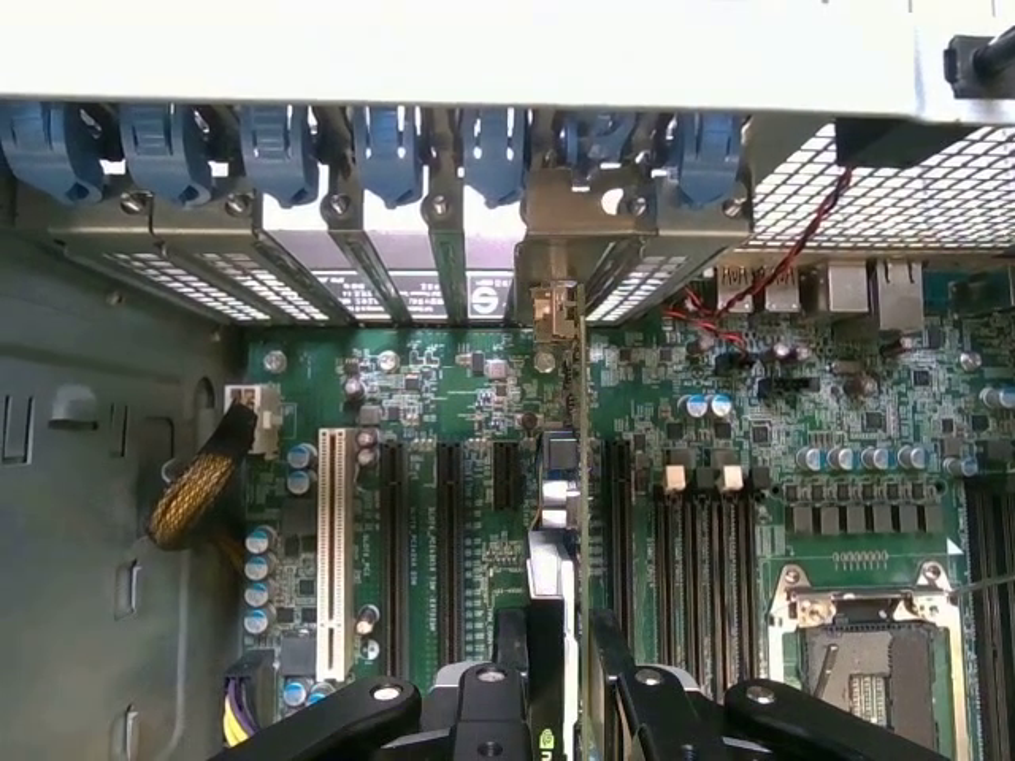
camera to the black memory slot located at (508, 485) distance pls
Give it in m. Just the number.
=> 0.231
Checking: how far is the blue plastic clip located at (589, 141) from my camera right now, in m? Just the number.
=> 0.119
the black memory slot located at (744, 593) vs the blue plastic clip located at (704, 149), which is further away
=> black memory slot
